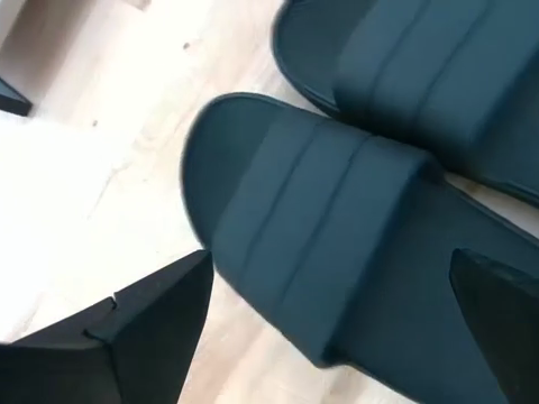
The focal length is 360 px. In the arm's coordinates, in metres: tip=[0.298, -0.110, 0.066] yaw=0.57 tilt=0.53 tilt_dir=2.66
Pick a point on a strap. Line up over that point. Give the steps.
Strap: pixel (305, 225)
Spot straight below the gripper: (347, 264)
Gap right in the picture ≈ -0.016 m
Gap up in the picture ≈ 0.015 m
Picture right, in the arm's axes = (cos(yaw), sin(yaw)) = (cos(0.57), sin(0.57)) = (0.842, 0.540)
Picture up, in the arm's axes = (-sin(yaw), cos(yaw)) = (-0.540, 0.842)
Move = gap right * picture right + gap up * picture up = -0.016 * (0.842, 0.540) + 0.015 * (-0.540, 0.842) = (-0.022, 0.004) m
Goal = tip + move = (0.298, -0.110) + (-0.022, 0.004) = (0.276, -0.106) m
Distance to move = sqrt((-0.022)^2 + 0.004^2) = 0.022 m
Lined up already (within 0.02 m)? 0.022 >= 0.02, so no
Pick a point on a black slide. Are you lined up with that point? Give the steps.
Black slide: pixel (508, 83)
Spot straight below the gripper: (347, 264)
Gap right in the picture ≈ 0.054 m
Gap up in the picture ≈ 0.059 m
Picture right, in the arm's axes = (cos(yaw), sin(yaw)) = (cos(0.57), sin(0.57)) = (0.842, 0.540)
Picture up, in the arm's axes = (-sin(yaw), cos(yaw)) = (-0.540, 0.842)
Move = gap right * picture right + gap up * picture up = 0.054 * (0.842, 0.540) + 0.059 * (-0.540, 0.842) = (0.014, 0.079) m
Goal = tip + move = (0.298, -0.110) + (0.014, 0.079) = (0.312, -0.031) m
Distance to move = sqrt(0.014^2 + 0.079^2) = 0.080 m
Lined up (within 0.02 m)? 0.080 >= 0.02, so no
